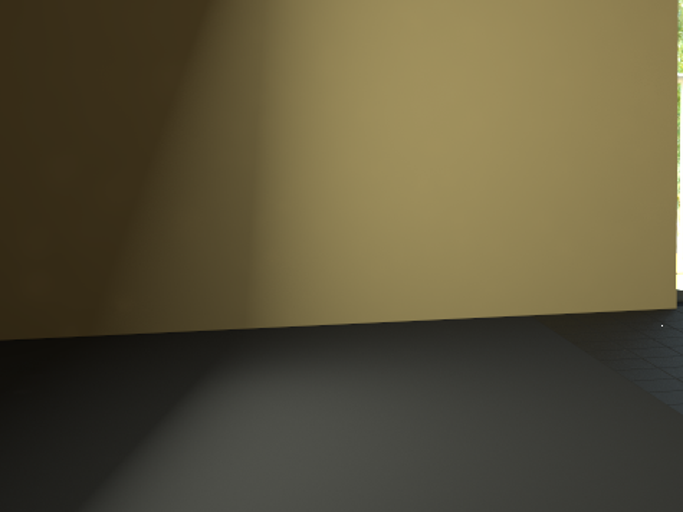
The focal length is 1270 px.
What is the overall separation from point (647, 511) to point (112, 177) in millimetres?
2734

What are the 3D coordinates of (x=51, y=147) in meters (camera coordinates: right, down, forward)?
(-1.07, -0.41, 4.85)

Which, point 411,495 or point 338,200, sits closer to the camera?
point 411,495

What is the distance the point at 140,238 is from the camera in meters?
4.94

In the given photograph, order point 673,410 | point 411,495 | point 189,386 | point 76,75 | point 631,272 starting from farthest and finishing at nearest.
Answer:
point 631,272 → point 76,75 → point 189,386 → point 673,410 → point 411,495

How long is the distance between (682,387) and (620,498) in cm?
110

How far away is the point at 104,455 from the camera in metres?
3.38

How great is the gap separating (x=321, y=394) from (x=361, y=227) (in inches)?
48.1

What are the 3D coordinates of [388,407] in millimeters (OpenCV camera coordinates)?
(141, 442, 3767)

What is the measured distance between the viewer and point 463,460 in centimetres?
322

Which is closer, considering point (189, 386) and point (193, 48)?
point (189, 386)

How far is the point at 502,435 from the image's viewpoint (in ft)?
11.3

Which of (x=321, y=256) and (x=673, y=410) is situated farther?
(x=321, y=256)

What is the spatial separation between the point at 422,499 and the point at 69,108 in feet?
8.22

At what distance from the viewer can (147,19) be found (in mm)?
4834

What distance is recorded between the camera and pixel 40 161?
4.86m

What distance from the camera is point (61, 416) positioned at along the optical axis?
378 cm

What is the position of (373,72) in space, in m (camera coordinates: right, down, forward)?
(0.12, -0.72, 4.96)

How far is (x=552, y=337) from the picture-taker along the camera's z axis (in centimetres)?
472

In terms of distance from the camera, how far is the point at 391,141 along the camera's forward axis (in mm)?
5007

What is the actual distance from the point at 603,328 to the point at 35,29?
7.90ft

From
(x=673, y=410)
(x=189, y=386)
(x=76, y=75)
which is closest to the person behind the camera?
(x=673, y=410)

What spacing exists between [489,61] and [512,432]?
6.55 feet
